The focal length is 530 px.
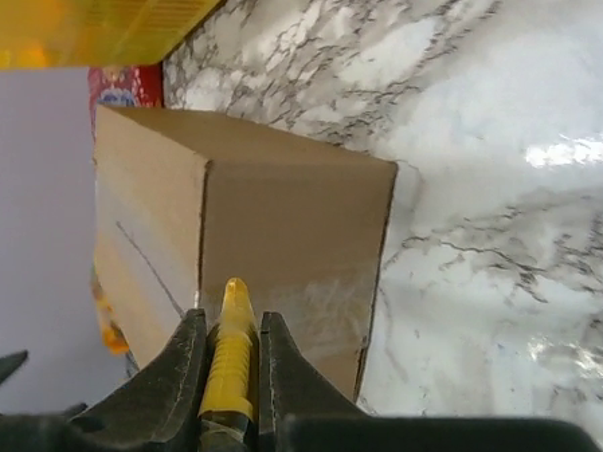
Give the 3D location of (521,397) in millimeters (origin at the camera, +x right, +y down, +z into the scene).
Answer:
(88, 69, 214)

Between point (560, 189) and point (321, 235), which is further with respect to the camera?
point (321, 235)

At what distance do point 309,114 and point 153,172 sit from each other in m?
0.11

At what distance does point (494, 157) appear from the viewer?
22.3cm

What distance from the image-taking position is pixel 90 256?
0.85m

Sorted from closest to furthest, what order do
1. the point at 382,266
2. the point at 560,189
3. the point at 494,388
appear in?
the point at 560,189 → the point at 494,388 → the point at 382,266

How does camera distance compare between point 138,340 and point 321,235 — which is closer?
point 321,235

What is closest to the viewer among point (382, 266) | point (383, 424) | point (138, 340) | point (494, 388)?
point (383, 424)

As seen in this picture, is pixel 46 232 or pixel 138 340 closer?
pixel 138 340

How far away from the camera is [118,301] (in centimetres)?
39.9

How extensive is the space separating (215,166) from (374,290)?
0.385 feet

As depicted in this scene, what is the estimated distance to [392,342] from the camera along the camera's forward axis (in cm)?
28.2

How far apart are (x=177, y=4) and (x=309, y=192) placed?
10.46 inches

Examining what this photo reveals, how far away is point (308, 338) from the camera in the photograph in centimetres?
27.4

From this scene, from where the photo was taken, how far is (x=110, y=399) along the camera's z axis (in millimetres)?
83

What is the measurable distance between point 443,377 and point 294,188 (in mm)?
114

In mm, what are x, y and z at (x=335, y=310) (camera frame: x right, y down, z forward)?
(17, 45, 278)

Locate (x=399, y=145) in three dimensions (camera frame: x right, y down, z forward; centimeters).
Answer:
(4.9, -4.0, 27.2)

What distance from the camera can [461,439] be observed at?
3.4cm

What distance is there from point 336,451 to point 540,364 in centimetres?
19.9

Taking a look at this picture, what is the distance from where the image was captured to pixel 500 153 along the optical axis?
0.22m

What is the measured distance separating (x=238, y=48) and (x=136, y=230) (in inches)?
7.36

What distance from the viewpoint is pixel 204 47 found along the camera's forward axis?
0.50 meters
